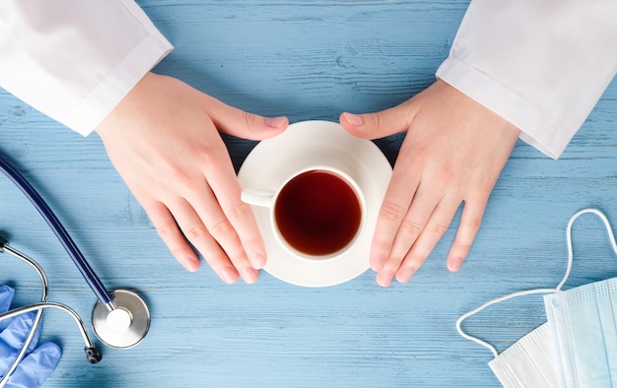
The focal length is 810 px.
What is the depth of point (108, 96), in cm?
64.4
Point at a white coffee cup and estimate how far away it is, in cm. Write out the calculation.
Position in the image: (313, 212)
Opposite edges: (241, 199), (365, 221)
Size in the image = sqrt((365 - 241)^2 + (221 - 199)^2) = 126 px
Physical size ≈ 10.2 cm
Distance from the camera = focal length * physical size / size in the image = 810 * 10.2 / 126 = 65.6 cm
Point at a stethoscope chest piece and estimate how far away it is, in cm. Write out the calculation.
Position in the image: (121, 320)
Opposite edges: (100, 339), (144, 301)
Size in the image = sqrt((144 - 100)^2 + (339 - 301)^2) = 58 px
Physical size ≈ 5.2 cm
Distance from the camera = focal length * physical size / size in the image = 810 * 5.2 / 58 = 72.6 cm
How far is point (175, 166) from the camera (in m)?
0.669
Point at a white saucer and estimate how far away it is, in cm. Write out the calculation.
Position in the image: (303, 157)
Opposite edges: (312, 121), (322, 285)
Size in the image = sqrt((322 - 312)^2 + (285 - 121)^2) = 164 px
Physical size ≈ 13.8 cm
Distance from the camera = focal length * physical size / size in the image = 810 * 13.8 / 164 = 68.2 cm
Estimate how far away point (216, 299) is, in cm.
72.8
